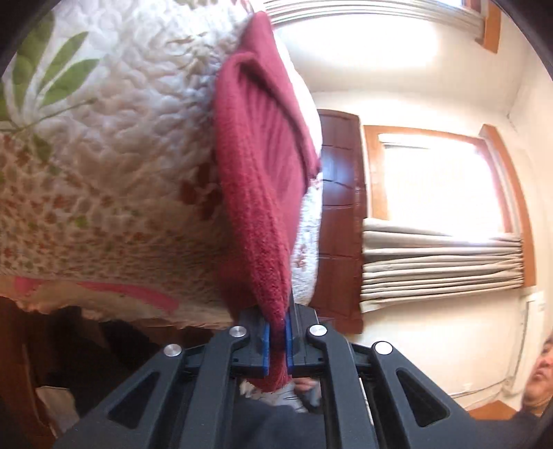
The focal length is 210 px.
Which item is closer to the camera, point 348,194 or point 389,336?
point 389,336

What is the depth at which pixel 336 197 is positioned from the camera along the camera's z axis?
1.444m

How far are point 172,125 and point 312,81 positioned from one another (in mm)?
2322

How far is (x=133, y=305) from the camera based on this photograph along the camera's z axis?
14.43 inches

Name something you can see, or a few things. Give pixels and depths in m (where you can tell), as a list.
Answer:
- bright window (442, 187)
- dark wooden door (340, 214): 1.406 m
- quilted floral bedspread (114, 155): 0.130 m
- maroon knit garment (256, 193)

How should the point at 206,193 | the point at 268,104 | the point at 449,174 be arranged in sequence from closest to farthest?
1. the point at 206,193
2. the point at 268,104
3. the point at 449,174

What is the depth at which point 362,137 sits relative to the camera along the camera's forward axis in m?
1.625

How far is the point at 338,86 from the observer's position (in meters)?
1.838

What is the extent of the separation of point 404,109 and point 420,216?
3.815 feet

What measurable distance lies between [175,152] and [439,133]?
2.276 m

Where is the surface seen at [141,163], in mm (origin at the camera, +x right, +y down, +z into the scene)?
(-121, -65, 155)

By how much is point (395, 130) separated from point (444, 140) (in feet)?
1.757

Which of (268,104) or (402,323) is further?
(402,323)

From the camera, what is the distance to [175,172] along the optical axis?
0.612 ft

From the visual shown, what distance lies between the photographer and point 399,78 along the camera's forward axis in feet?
4.863

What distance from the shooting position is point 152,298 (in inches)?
13.93

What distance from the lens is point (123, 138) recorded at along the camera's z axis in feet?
0.425

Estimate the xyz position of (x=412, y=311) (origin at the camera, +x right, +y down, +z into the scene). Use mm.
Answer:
(915, 515, 1152)
